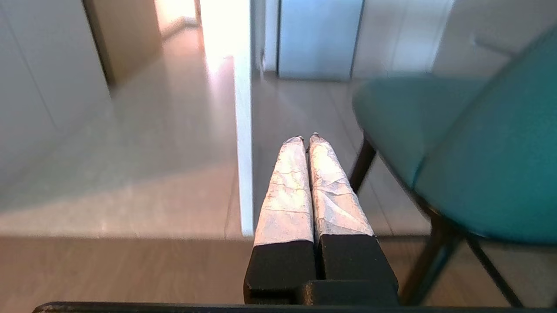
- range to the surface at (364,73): 98 in
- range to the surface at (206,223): 41 in
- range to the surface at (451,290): 34 in
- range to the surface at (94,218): 40 in
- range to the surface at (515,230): 12 in
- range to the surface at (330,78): 96 in
